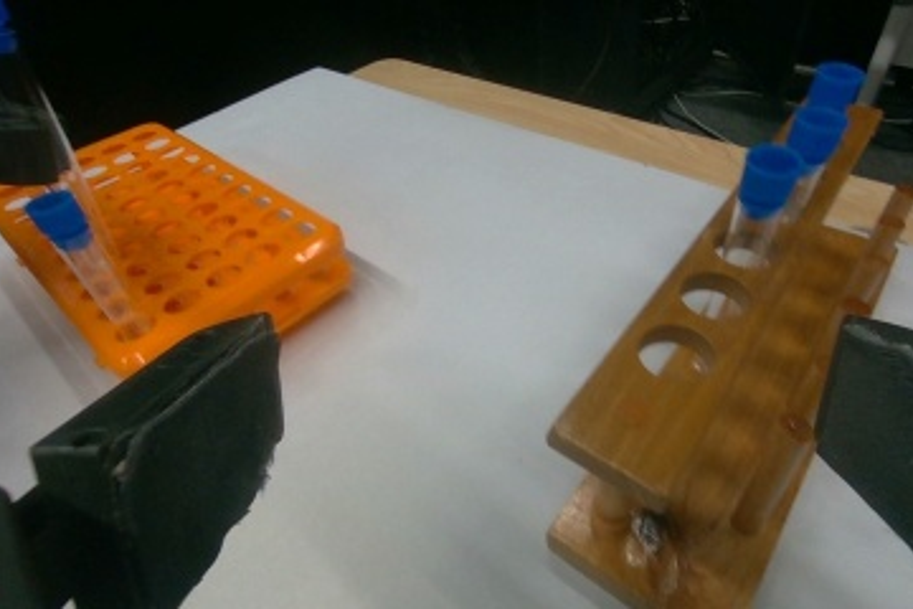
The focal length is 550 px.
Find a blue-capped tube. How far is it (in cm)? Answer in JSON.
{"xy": [54, 209], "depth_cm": 20.0}
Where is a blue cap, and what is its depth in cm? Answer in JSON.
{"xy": [774, 161], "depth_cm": 16.9}
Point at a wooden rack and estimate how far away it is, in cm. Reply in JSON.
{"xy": [683, 425], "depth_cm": 14.8}
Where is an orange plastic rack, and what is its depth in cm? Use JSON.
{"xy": [224, 249], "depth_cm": 28.7}
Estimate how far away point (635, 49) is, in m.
1.541
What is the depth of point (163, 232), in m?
0.311
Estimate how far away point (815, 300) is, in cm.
27.2
